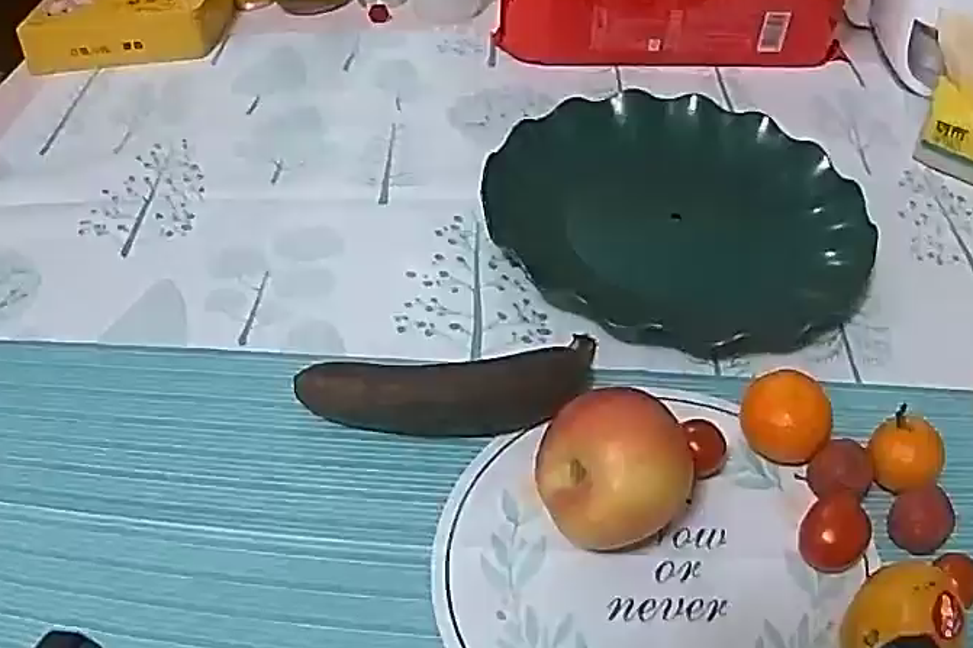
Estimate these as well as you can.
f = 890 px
In reality, the apple at (x=615, y=457) is 66 mm wide.
Comparing the apple at (x=615, y=457) and the dark green plate, the more distant object is the dark green plate.
The 3D distance between the dark green plate at (x=688, y=228) and the dark banana at (x=502, y=392) comes to 189 mm.
